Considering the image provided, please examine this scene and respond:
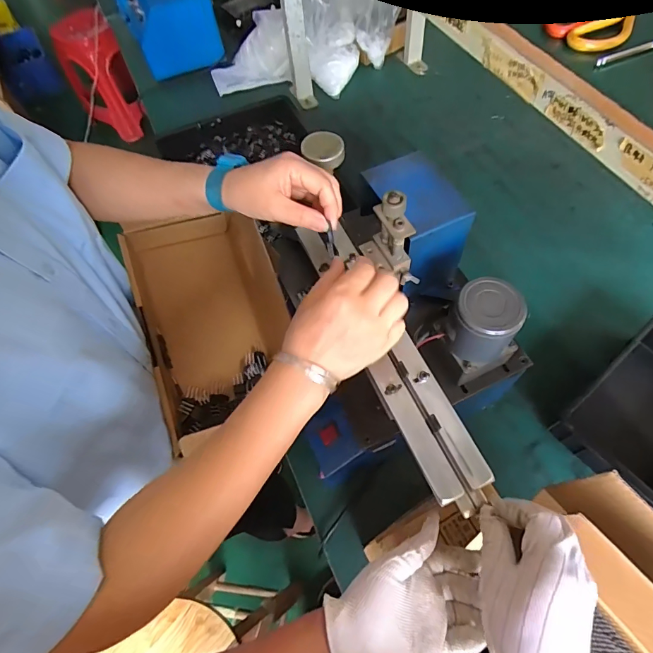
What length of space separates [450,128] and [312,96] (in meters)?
0.412

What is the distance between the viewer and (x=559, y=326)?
2.531 feet

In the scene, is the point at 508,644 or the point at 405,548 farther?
the point at 405,548

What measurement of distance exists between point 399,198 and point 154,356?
14.58 inches

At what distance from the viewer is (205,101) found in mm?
1393

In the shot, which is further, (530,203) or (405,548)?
(530,203)

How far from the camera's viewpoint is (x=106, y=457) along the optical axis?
1.291ft

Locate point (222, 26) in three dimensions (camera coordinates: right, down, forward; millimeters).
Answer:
(-333, -977, 1331)

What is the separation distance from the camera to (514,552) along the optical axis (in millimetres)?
301

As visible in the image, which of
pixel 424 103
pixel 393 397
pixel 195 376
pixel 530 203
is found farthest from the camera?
pixel 424 103

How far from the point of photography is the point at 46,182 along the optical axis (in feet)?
1.304

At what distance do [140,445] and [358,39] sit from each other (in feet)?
4.257

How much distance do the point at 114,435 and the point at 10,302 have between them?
6.58 inches

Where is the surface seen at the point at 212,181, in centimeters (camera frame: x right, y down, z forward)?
(-11.8, -15.2, 42.8)

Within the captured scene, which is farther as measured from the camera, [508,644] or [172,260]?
[172,260]

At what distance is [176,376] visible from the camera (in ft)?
1.897

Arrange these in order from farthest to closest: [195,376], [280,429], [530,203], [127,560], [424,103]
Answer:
[424,103] → [530,203] → [195,376] → [280,429] → [127,560]

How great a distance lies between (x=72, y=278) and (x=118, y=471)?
19.5 cm

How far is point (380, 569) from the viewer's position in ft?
1.088

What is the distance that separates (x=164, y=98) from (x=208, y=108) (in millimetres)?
137

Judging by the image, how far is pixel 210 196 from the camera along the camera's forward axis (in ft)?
1.430

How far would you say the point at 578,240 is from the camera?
85.7cm

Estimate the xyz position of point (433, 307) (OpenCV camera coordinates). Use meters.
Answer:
(0.158, -0.028, 0.580)
